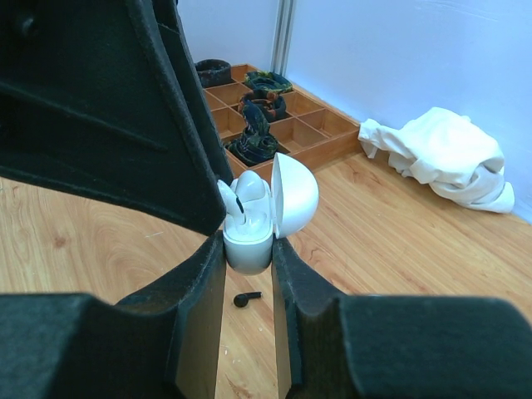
Operator: For the black earbud at [241, 299] to reach the white earbud at [250, 189], which vertical direction in the image does it need to move? Format: JSON
Robot: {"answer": "up"}
Operator: To end up at the black earbud at [241, 299], does the white earbud at [250, 189] have to move farther from the camera or closer to it? Format: JSON
Robot: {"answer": "farther"}
Operator: For grasp planning: is the width of the white earbud at [250, 189] less than 3 cm? Format: JSON
Robot: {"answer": true}
